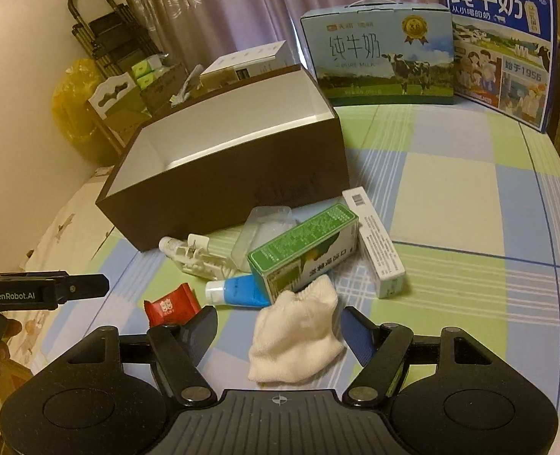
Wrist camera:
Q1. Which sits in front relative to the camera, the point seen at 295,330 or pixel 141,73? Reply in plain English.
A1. The point seen at 295,330 is the nearer one.

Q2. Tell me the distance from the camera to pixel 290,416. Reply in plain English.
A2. That's 49 millimeters.

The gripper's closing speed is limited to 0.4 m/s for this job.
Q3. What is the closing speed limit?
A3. The closing speed limit is 0.4 m/s.

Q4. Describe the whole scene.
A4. A table with a pastel checked covering holds an open brown box with a white interior, and a pile of small packages and other items lies in front of it. Printed cartons and other boxes stand at the back. Black gripper parts show along the bottom and left edges.

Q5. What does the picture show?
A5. A black gripper is over a table with a checked covering, where small packages and other items lie in front of an open brown box.

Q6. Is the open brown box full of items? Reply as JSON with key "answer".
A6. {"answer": "no"}

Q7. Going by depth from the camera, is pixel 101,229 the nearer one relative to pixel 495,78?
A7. no

